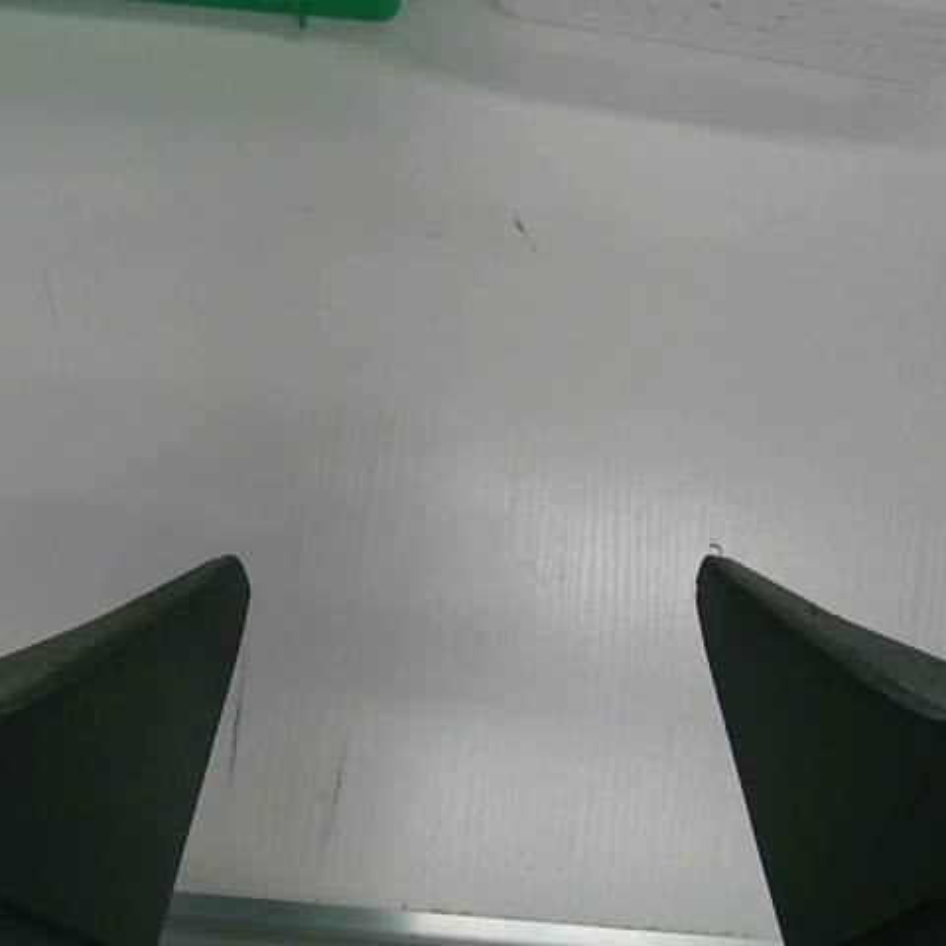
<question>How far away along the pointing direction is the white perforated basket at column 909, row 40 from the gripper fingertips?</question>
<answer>272 mm</answer>
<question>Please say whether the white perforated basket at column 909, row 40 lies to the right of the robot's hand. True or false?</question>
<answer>true</answer>
